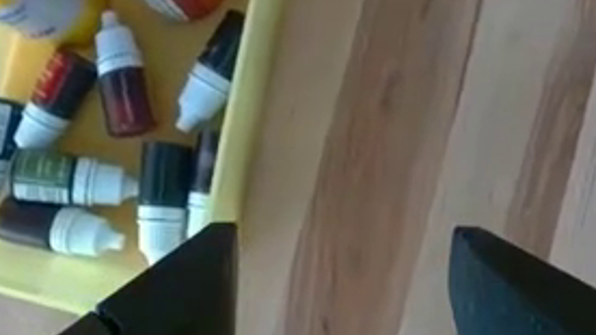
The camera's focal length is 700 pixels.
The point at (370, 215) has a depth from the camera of 26.1 cm.
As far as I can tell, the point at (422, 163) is 25.9 cm from the camera.
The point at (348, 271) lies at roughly 26.0 cm from the camera.
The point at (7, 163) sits 27.3 cm from the camera.
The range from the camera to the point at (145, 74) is 27.7 cm.
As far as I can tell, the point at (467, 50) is 26.0 cm from the camera.
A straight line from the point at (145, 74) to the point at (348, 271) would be 11.0 cm long.
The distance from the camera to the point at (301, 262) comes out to 26.3 cm.
